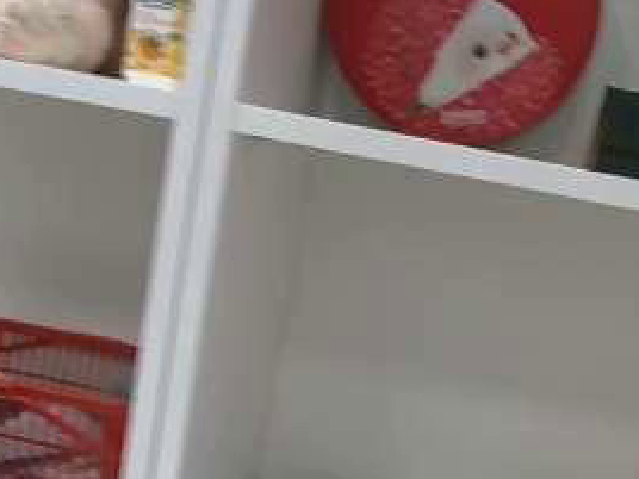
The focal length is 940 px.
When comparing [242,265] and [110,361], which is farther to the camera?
[110,361]

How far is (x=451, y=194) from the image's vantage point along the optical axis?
80.6 centimetres

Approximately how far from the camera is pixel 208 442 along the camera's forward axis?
682 millimetres

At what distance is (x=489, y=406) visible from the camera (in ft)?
2.669

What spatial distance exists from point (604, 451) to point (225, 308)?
370 millimetres

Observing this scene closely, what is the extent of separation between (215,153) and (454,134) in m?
0.212

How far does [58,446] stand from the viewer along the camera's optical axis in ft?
2.350

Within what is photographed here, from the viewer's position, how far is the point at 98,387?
874 mm

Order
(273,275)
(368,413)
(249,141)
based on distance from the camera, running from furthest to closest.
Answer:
(368,413), (273,275), (249,141)

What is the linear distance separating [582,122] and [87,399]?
1.473ft

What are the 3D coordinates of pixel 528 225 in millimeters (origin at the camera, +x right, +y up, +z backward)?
(181, 12, -795)

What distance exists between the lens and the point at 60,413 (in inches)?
27.79

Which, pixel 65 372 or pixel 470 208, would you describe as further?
pixel 65 372

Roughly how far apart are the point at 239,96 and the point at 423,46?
0.190 metres

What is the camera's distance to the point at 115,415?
0.699 m

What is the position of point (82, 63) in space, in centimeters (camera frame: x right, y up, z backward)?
(-16.2, 12.2, -68.4)

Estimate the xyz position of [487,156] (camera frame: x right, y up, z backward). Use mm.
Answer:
(103, 51, -567)

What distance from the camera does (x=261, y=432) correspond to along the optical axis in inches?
32.93

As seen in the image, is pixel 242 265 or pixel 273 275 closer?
pixel 242 265

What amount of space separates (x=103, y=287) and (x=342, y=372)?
233 mm

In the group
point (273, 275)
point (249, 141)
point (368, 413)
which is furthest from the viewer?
point (368, 413)

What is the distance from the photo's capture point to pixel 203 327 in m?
0.621

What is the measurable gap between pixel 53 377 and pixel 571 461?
47.7 centimetres
